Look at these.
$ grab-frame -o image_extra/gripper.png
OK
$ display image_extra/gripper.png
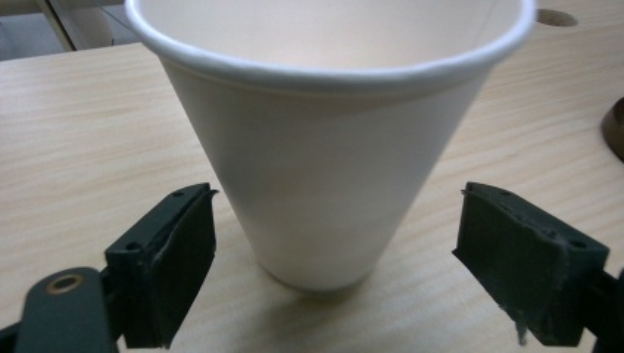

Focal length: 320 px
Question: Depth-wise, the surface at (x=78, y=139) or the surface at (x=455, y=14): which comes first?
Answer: the surface at (x=455, y=14)

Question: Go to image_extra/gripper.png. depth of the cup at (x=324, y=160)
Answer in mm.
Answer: 64 mm

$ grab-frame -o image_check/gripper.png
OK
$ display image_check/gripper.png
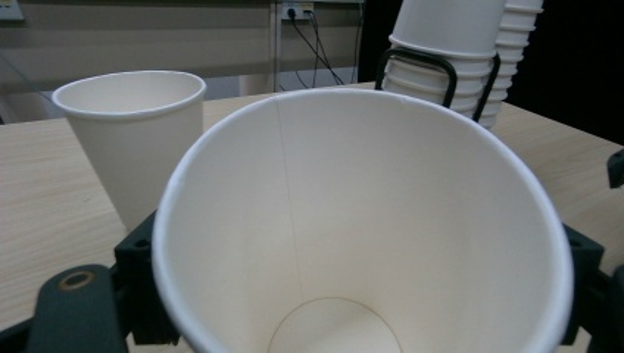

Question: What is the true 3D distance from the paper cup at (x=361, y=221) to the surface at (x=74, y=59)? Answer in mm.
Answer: 1671 mm

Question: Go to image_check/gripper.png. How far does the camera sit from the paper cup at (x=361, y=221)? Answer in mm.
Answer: 124 mm

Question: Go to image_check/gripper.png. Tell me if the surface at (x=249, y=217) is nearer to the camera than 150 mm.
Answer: yes

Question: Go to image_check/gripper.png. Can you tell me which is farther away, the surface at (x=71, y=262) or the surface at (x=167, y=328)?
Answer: the surface at (x=71, y=262)

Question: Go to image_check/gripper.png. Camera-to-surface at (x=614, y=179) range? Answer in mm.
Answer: 216 mm

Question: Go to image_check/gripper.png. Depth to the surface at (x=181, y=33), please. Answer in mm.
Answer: 1462 mm

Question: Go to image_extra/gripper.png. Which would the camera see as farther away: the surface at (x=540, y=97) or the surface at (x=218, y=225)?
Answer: the surface at (x=540, y=97)

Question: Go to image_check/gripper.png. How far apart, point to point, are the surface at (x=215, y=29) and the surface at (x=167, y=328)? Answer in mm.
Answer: 1673 mm

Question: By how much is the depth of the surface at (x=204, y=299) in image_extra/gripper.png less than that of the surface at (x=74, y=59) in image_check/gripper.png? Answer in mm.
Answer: 1206 mm

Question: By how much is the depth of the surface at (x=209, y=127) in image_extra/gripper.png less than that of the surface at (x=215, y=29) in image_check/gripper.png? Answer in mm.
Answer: 1447 mm

